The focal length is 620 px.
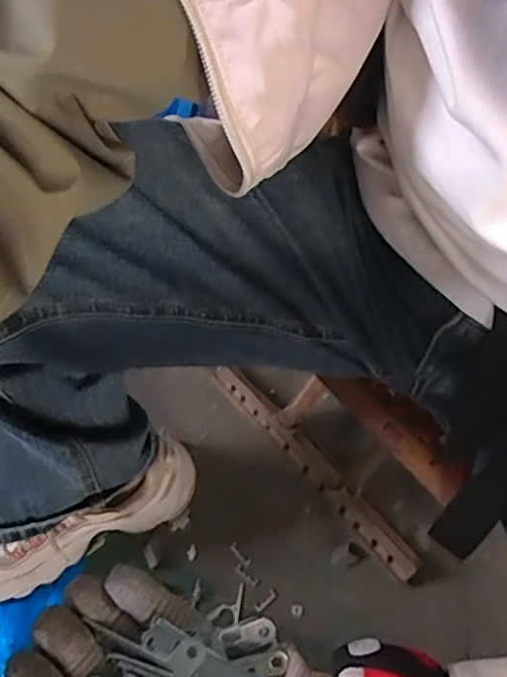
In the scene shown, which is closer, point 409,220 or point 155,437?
point 409,220

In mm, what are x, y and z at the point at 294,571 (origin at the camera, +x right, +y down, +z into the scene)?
(41, 238, 660)

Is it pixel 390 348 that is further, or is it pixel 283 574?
pixel 283 574

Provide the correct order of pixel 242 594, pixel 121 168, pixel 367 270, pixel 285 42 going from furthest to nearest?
pixel 242 594 > pixel 367 270 > pixel 121 168 > pixel 285 42

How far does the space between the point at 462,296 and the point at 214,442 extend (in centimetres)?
42.2

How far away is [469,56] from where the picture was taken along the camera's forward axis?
0.559ft

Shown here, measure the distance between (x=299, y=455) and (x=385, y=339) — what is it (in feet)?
0.987

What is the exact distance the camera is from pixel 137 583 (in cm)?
24.8

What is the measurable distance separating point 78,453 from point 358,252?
0.257 metres

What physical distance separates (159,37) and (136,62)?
12mm

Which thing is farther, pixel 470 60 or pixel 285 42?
pixel 285 42

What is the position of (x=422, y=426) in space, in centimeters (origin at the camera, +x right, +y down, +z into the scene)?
(13.1, 6.7, 49.3)

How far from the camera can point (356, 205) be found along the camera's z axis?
0.420 meters

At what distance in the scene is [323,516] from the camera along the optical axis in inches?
27.07

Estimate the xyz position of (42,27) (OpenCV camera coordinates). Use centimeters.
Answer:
(-7.2, -10.7, 20.1)

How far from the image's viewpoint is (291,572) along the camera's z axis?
660mm

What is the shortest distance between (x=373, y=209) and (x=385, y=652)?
263 millimetres

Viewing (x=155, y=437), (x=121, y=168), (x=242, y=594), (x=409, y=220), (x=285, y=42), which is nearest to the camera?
(x=285, y=42)

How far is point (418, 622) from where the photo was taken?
657 millimetres

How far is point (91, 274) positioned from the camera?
339mm

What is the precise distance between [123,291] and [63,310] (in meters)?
0.036

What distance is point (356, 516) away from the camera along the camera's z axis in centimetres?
66.5

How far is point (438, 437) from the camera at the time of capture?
0.490m
